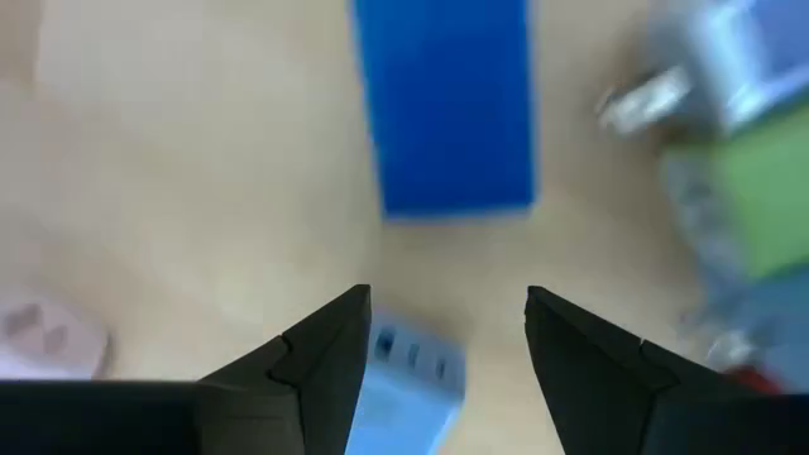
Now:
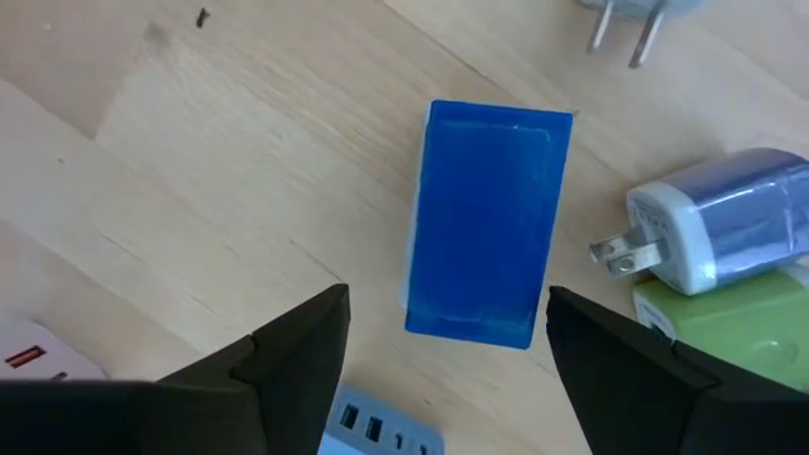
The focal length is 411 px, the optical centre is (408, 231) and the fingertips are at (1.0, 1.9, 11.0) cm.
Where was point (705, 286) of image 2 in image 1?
[747, 111]
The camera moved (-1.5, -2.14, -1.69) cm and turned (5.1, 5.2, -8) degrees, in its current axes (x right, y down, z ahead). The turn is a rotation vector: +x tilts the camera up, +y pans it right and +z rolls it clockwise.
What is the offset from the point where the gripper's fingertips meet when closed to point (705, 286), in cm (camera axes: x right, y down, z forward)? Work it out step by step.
Match in image 1: (747, 111)
Lens distortion: small
With the camera's turn undone = (747, 111) rotated by (-5.1, -5.2, 8) degrees = (693, 198)
Parallax in y = 198 − 286 = -88 px
Pixels from centre = 198 − 231 = -33 px
Depth = (focal length × move down − pixels from centre × move ahead) ÷ parallax = (411 × (-2.14) − (-33) × (-1.69)) ÷ (-88) = (-879.54 − 55.77) ÷ (-88) = -935.31 ÷ (-88) = 10.6 cm
Right of the camera = (x − centre x) × depth ÷ focal length = (705 − 408) × 10.6 ÷ 411 = 7.7 cm
Down from the camera = (y − centre y) × depth ÷ focal length = (286 − 231) × 10.6 ÷ 411 = 1.4 cm
Offset = (right, down, depth) − fingertips = (7.7, 1.4, 10.6) − (1.0, 1.9, 11.0) = (6.7, -0.5, -0.4) cm
Is that point where the fingertips would close? no
